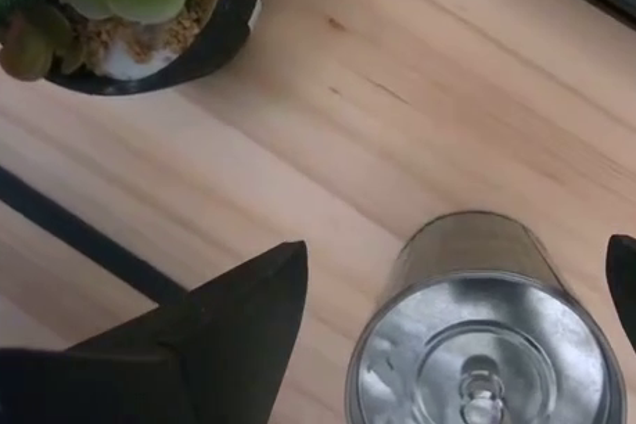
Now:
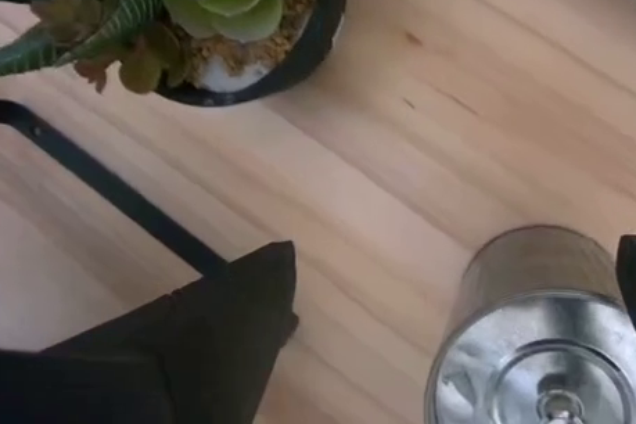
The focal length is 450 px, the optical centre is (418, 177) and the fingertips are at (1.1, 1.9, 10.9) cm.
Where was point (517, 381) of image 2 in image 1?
[441, 361]
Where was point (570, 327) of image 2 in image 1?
[496, 309]
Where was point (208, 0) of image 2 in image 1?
out of view
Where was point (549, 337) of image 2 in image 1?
[475, 318]
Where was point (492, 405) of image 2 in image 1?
[414, 386]
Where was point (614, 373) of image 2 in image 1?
[536, 355]
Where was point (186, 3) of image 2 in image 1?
out of view
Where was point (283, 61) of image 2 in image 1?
[191, 45]
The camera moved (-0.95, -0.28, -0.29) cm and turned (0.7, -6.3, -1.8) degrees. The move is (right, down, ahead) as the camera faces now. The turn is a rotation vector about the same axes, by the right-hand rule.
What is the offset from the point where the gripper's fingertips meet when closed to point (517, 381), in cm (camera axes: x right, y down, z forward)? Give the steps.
Same point in image 1: (441, 361)
Lens distortion: small
With the camera's turn undone = (441, 361) rotated by (-0.7, 6.3, 1.8) degrees = (485, 371)
Parallax in x = 485 - 517 = -32 px
Pixels from centre = 485 - 418 = 67 px
Depth = (focal length × move right - pixels from centre × move ahead) / parallax = (450 × (-0.95) - 67 × (-0.29)) / (-32) = (-427.5 - (-19.43)) / (-32) = -408.07 / (-32) = 12.8 cm
Right of the camera = (x - centre x) × depth / focal length = (517 - 418) × 12.8 / 450 = 2.8 cm
Down from the camera = (y - centre y) × depth / focal length = (381 - 177) × 12.8 / 450 = 5.8 cm
Offset = (right, down, depth) - fingertips = (2.8, 5.8, 12.8) - (1.1, 1.9, 10.9) = (1.7, 3.9, 1.9) cm
If I closed now, would that point be between the fingertips? no
